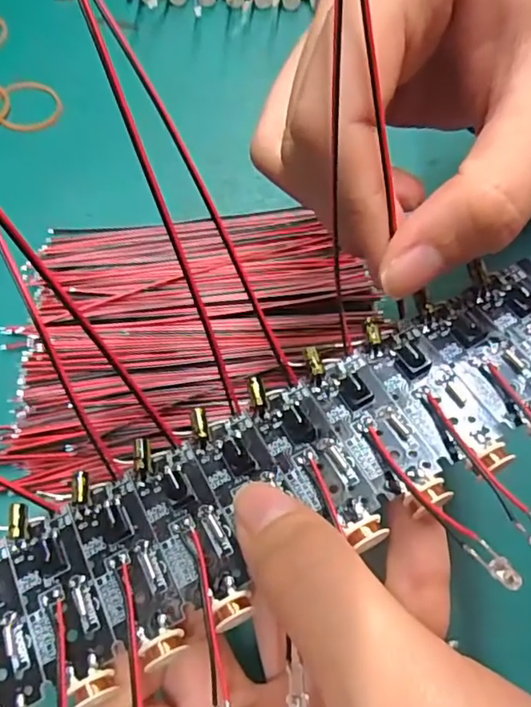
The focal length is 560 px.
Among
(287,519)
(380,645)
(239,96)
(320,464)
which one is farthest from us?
(239,96)

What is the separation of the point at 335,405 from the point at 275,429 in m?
0.015

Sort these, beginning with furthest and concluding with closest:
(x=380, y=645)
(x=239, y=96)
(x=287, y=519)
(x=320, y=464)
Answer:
(x=239, y=96) → (x=320, y=464) → (x=287, y=519) → (x=380, y=645)

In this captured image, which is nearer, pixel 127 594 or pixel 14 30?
pixel 127 594

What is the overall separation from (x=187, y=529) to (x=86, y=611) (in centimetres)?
2.7

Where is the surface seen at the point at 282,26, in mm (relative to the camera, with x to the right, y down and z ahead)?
(9, -179, 331)

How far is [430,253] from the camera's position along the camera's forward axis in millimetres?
127

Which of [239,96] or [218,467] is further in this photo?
[239,96]

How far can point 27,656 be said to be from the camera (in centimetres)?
11.0

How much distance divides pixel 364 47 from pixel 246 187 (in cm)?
16.4

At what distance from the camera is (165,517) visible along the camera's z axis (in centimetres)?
12.3

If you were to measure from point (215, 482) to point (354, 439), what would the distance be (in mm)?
33

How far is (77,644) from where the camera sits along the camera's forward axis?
110 mm

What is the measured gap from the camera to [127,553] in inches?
4.71

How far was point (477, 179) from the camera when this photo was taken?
0.122 m

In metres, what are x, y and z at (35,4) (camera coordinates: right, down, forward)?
(-0.125, -0.188, 0.325)

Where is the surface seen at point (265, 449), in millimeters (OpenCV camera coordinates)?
(0, 23, 129)

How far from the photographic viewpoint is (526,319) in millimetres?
138

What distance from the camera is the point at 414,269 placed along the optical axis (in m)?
0.129

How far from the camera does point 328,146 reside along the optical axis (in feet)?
0.413

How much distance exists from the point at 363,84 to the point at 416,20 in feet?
0.051
